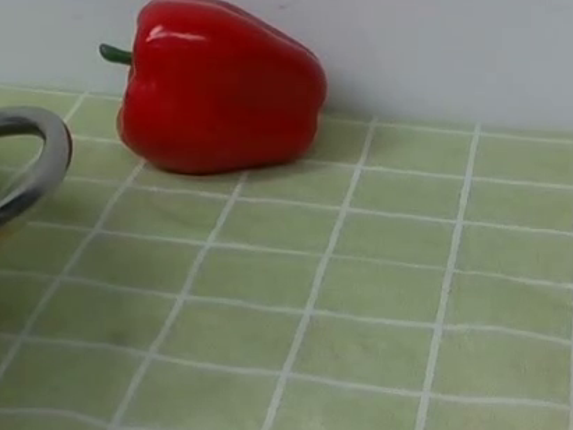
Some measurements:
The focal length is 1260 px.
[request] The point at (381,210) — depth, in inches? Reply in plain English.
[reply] The z-distance from the camera to the point at (381,210) is 20.1 in.
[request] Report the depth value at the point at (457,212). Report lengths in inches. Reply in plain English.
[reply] Along the camera's viewing axis, the point at (457,212) is 19.9 in out.
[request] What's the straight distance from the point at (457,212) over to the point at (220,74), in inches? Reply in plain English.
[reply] The vector from the point at (457,212) to the point at (220,74) has a length of 4.3 in.
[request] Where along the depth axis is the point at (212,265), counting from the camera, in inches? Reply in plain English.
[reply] Relative to the camera, the point at (212,265) sits at a depth of 18.9 in.
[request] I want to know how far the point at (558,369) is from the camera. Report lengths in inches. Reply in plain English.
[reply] The distance from the camera to the point at (558,369) is 16.2 in.
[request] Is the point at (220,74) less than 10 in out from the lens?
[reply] no
